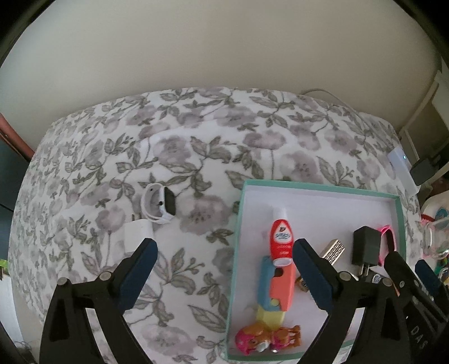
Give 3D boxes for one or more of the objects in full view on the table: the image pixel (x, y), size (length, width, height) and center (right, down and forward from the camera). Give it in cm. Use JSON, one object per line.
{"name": "white smartwatch", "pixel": [158, 205], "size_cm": [6.1, 5.4, 3.2], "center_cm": [-9.6, 2.8, 22.9]}

